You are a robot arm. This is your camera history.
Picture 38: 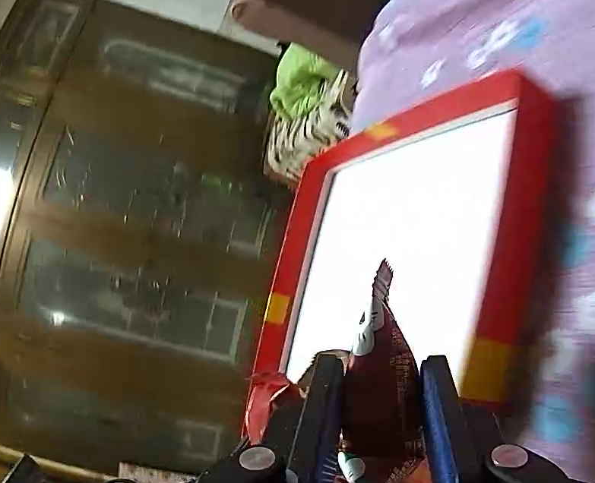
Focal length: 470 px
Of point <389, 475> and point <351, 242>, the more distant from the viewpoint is point <351, 242>.
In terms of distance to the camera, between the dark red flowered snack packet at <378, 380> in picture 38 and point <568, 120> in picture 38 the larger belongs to point <568, 120> in picture 38.
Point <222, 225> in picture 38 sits 3167 mm from the camera.
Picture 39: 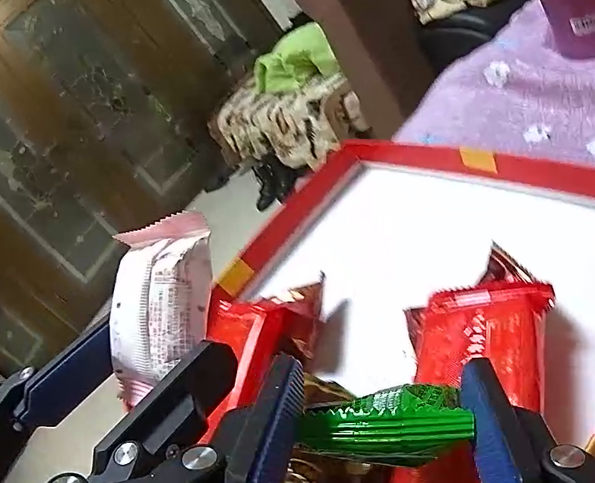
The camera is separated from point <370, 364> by 233 mm.
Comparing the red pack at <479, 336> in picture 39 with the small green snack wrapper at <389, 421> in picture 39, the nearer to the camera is the small green snack wrapper.
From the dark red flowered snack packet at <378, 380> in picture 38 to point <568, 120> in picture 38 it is 161 mm.
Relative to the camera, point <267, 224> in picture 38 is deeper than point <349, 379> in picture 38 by 3160 mm.
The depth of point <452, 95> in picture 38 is 233 mm.
